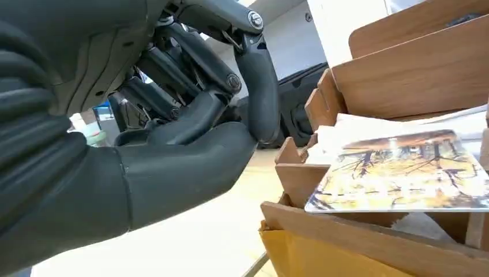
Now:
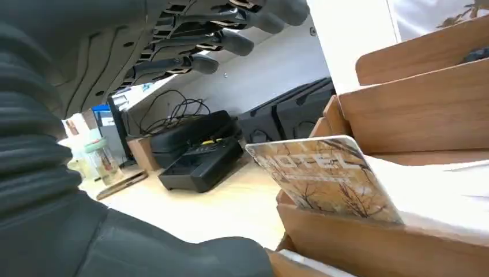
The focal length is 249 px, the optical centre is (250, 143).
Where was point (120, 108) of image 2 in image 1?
[119, 101]
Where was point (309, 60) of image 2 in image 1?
[305, 46]
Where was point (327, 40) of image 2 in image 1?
[321, 20]
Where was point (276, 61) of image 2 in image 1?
[273, 48]
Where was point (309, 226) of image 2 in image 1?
[304, 180]
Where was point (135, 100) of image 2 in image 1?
hidden
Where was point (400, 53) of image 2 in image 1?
[389, 26]
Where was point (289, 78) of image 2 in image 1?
[286, 64]
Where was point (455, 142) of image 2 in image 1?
[439, 105]
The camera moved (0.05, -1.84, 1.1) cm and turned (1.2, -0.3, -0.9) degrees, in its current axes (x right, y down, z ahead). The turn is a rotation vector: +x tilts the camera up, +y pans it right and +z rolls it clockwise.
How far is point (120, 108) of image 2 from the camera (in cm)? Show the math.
Same point in image 1: (119, 101)
Lens distortion: small
Without the rotation = (119, 101) rotated by (-1.2, 0.3, 0.9) degrees = (122, 104)
Disparity in y = 104 - 108 = -4 px, too small to triangulate
Depth ≈ 90.7 cm
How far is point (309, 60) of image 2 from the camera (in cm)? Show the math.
Same point in image 1: (305, 46)
Lens distortion: small
Without the rotation = (305, 46) rotated by (-1.2, 0.3, 0.9) degrees = (307, 53)
Disparity in y = 53 - 60 = -7 px, too small to triangulate
Depth ≈ 50.4 cm
